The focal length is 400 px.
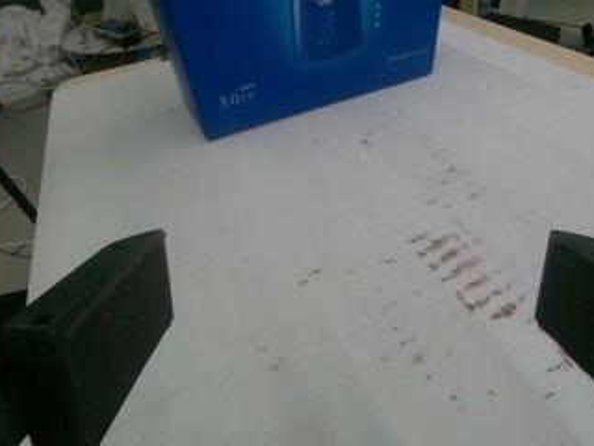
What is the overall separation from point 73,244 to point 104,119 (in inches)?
5.48

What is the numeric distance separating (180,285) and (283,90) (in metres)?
0.139

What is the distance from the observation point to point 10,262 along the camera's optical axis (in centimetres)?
144.8

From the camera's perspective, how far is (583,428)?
11.1 centimetres

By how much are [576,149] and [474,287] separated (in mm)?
103

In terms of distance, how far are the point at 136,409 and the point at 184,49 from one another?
176 millimetres

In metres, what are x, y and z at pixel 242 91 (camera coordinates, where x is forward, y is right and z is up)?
(0.245, -0.033, 0.079)

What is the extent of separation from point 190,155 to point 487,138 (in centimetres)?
17.3

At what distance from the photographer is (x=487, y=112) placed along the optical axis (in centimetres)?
22.8

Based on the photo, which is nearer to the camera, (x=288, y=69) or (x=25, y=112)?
(x=288, y=69)

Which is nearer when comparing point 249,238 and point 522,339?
point 522,339

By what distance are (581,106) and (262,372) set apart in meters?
0.219

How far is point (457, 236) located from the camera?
168 millimetres

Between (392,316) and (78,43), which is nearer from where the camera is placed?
(392,316)

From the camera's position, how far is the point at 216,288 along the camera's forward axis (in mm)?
175

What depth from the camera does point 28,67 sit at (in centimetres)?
253.5

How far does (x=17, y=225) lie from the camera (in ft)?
5.232

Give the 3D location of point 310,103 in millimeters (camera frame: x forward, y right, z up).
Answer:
(263, 9, 78)

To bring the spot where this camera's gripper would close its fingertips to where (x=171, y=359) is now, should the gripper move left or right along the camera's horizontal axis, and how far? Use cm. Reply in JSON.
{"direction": "left", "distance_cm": 6.1}

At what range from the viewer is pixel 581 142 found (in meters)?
0.196

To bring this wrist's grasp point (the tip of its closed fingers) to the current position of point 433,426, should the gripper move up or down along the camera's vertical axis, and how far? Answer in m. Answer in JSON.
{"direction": "down", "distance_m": 0.055}

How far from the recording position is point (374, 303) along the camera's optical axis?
0.154m

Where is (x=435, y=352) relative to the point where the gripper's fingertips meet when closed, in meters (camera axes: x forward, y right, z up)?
(0.024, 0.033, -0.038)

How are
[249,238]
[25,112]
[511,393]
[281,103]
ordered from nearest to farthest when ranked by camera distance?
[511,393]
[249,238]
[281,103]
[25,112]

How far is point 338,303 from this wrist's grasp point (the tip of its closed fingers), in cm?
5.2

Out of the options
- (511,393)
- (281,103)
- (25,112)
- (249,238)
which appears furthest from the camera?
(25,112)

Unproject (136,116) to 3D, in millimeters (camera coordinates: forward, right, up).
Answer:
(307, -120, 80)
